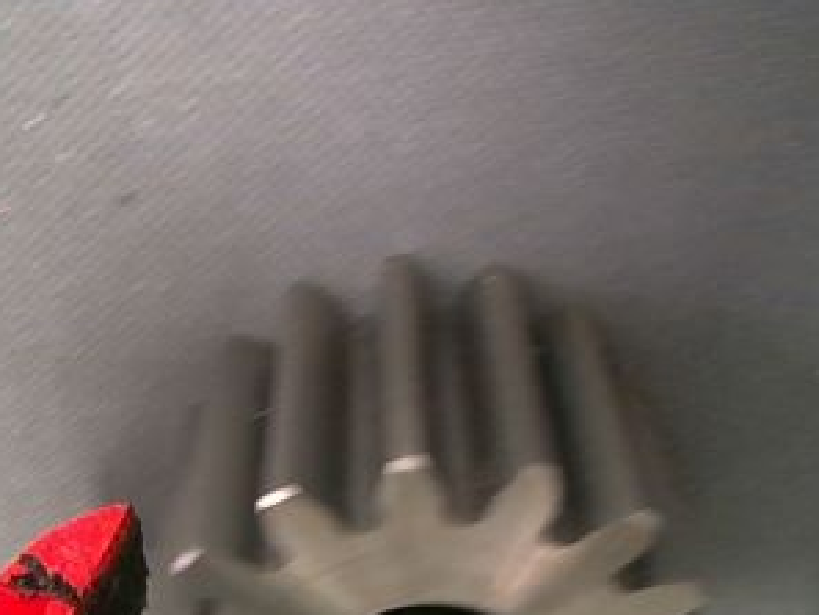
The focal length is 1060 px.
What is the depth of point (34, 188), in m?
0.09
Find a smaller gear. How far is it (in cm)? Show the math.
Location: (415, 583)
Edges: (178, 523), (652, 550)
Apparent size = √((652 - 178)² + (550 - 523)²) = 475 px
Physical size ≈ 3.4 cm
Depth = focal length · physical size / apparent size = 1060 · 3.4 / 475 = 7.6 cm
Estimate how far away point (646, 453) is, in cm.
8.0
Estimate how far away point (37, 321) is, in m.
0.09
